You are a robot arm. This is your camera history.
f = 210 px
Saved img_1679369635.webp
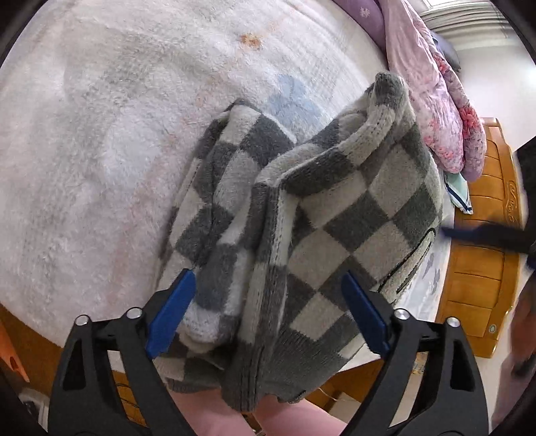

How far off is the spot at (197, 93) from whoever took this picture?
roughly 19.5 centimetres
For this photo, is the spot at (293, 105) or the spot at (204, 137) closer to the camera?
the spot at (204, 137)
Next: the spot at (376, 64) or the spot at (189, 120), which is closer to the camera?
the spot at (189, 120)
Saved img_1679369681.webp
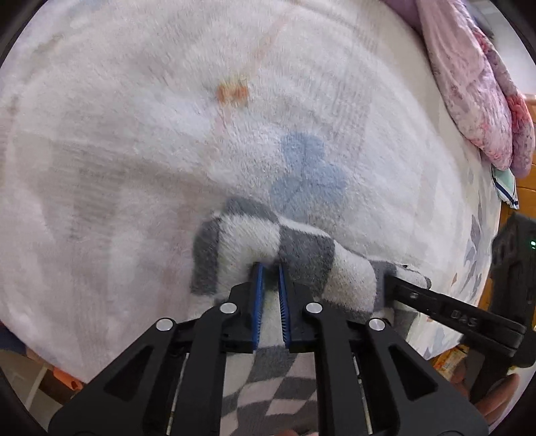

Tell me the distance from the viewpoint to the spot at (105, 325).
roughly 12.3 centimetres
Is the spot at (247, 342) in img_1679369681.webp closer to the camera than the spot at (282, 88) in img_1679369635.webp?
yes
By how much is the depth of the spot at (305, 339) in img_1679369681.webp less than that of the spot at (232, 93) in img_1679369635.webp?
15.8 centimetres
